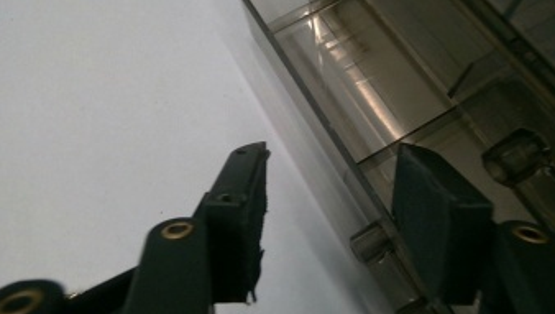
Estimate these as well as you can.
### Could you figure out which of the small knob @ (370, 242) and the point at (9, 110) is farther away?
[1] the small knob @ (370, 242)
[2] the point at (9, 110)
[2]

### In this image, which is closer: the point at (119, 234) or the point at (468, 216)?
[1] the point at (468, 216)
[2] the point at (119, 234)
[1]

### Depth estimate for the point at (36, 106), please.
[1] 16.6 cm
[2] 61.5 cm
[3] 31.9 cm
[1]

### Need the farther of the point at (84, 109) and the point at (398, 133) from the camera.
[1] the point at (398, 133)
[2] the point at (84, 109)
[2]

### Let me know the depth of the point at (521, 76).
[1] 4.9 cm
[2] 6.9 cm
[2]

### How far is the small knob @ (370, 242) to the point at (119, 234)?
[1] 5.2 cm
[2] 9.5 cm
[2]

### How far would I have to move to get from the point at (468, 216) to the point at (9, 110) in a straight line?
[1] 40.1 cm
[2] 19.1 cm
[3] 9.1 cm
[2]

